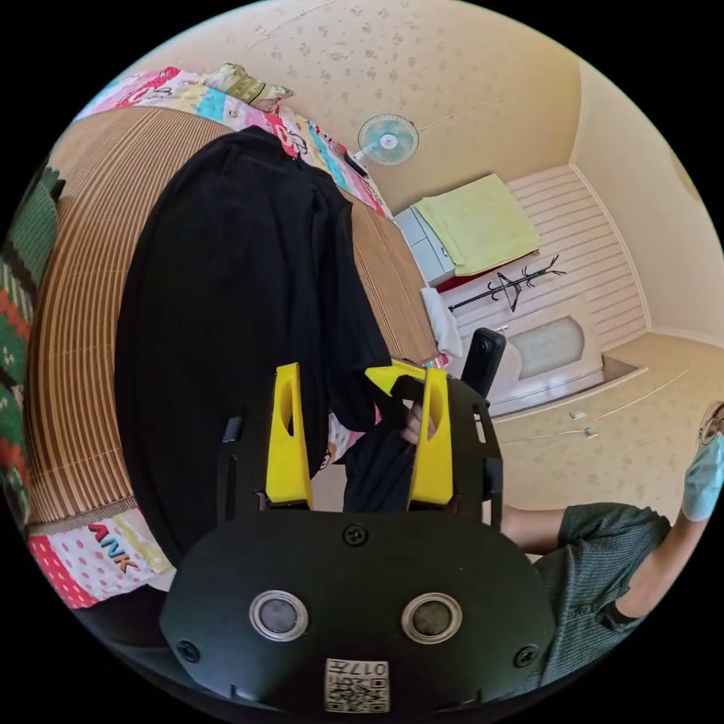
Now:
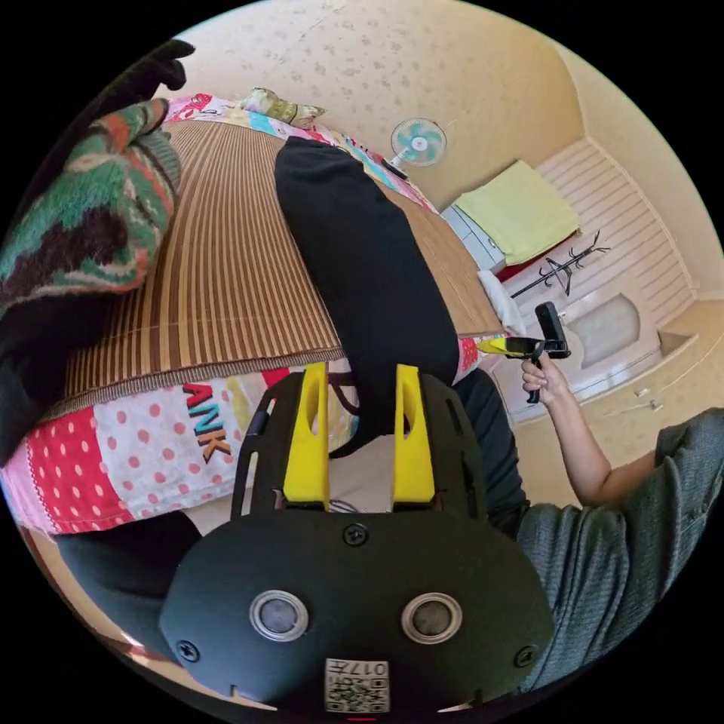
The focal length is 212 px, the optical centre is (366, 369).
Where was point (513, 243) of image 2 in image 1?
[467, 255]
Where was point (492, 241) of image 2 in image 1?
[444, 250]
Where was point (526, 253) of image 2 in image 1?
[478, 265]
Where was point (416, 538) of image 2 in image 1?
on the gripper
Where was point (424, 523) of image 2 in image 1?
on the gripper
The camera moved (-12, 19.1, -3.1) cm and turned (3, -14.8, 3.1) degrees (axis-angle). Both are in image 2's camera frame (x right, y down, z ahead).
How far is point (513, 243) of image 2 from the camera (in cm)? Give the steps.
Match in image 1: (467, 255)
Lens distortion: too large to triangulate
Estimated depth ≈ 233.6 cm
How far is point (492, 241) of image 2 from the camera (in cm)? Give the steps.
Match in image 1: (444, 250)
Lens distortion: too large to triangulate
Estimated depth ≈ 247.9 cm
